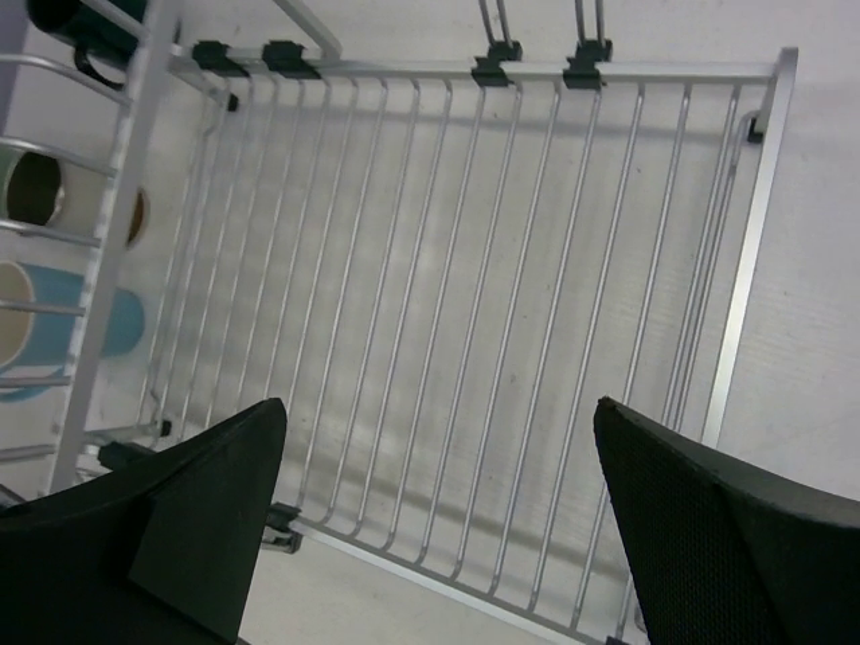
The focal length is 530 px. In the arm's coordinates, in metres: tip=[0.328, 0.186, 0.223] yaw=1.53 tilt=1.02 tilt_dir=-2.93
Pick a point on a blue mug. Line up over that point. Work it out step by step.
Blue mug: pixel (34, 339)
Going straight down, the gripper lands at: (563, 386)
Gap right in the picture ≈ -0.381 m
Gap up in the picture ≈ 0.036 m
Picture right, in the arm's axes = (cos(yaw), sin(yaw)) = (cos(1.53), sin(1.53)) = (0.041, 0.999)
Picture up, in the arm's axes = (-sin(yaw), cos(yaw)) = (-0.999, 0.041)
Move = gap right × picture right + gap up × picture up = -0.381 × (0.041, 0.999) + 0.036 × (-0.999, 0.041) = (-0.052, -0.379) m
Goal = tip + move = (0.328, 0.186) + (-0.052, -0.379) = (0.276, -0.193) m
Length of the move = √((-0.052)² + (-0.379)²) = 0.383 m
Lined up before the move (within 0.02 m)? 0.383 ≥ 0.02, so no
